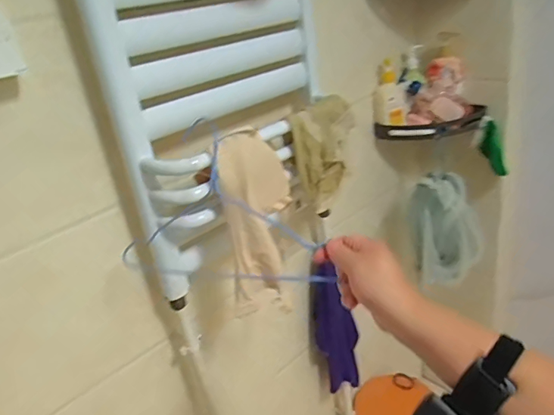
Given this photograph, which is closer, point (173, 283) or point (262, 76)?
point (173, 283)

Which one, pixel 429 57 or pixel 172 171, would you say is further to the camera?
pixel 429 57

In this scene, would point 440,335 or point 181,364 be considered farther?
point 181,364

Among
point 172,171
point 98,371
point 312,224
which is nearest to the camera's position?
point 172,171

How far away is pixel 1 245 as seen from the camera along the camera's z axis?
0.701m

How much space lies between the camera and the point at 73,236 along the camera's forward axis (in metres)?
0.765

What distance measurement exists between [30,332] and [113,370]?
0.672 ft

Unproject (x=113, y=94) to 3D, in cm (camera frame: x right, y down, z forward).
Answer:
(-23.8, -16.5, 66.6)

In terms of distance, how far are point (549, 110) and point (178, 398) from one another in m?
1.088

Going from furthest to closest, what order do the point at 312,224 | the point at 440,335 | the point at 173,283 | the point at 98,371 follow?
1. the point at 312,224
2. the point at 98,371
3. the point at 173,283
4. the point at 440,335

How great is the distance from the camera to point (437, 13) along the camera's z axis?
1087 millimetres

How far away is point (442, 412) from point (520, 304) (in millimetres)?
1269

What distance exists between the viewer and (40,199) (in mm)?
721

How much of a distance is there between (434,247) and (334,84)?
0.572 meters

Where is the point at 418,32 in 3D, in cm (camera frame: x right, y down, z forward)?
(37.8, -46.6, 117.5)

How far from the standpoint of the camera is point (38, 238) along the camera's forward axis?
0.734 metres

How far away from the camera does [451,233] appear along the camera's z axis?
3.922 feet

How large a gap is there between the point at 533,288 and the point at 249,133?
1183 mm

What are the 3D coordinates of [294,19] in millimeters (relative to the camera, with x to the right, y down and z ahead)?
(35, -365, 862)

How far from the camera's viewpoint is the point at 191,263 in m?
0.819

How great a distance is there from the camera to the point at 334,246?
0.503 m

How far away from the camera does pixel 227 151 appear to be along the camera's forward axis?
2.178 ft

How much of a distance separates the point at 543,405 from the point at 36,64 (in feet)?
2.278
